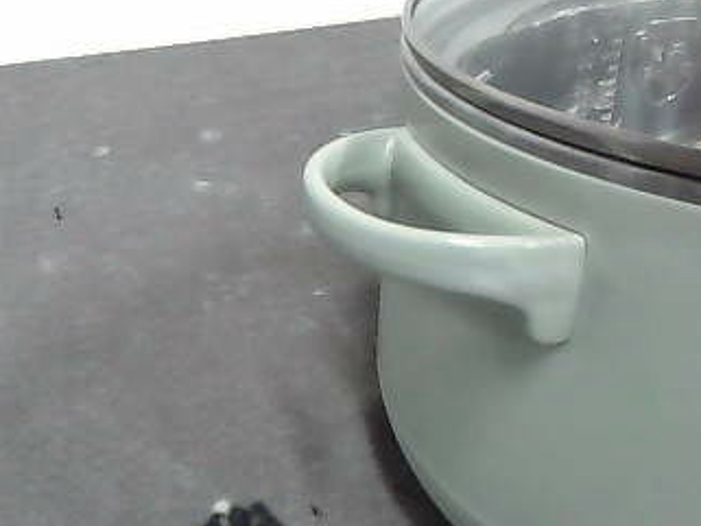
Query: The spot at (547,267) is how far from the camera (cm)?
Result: 19.8 centimeters.
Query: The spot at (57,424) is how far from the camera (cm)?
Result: 33.7 centimeters.
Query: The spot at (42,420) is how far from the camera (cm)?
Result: 33.9 centimeters.
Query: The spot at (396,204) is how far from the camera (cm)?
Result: 24.8 centimeters.
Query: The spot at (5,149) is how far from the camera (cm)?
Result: 57.0 centimeters.
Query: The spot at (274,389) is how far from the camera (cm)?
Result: 35.7 centimeters.
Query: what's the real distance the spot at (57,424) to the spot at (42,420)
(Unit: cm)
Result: 0.7 centimeters.
